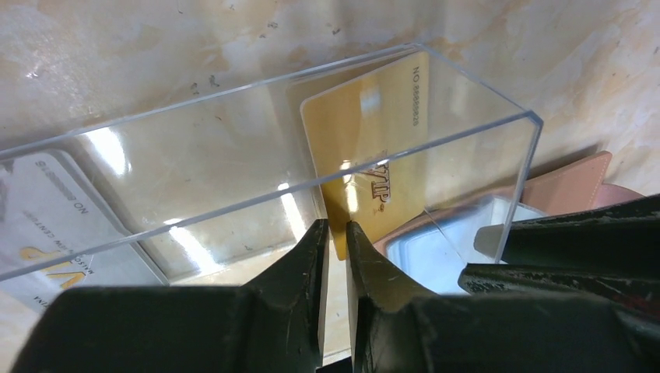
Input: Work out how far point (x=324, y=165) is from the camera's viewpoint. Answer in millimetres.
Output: Approximately 140mm.
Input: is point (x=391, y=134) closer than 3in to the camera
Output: No.
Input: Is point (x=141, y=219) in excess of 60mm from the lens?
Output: Yes.
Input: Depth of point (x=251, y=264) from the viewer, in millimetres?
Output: Point (x=251, y=264) sits about 183mm away.
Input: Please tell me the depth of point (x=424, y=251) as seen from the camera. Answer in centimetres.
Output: It's 20.3cm away.
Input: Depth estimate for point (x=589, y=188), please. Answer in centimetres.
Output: Point (x=589, y=188) sits about 21.9cm away.
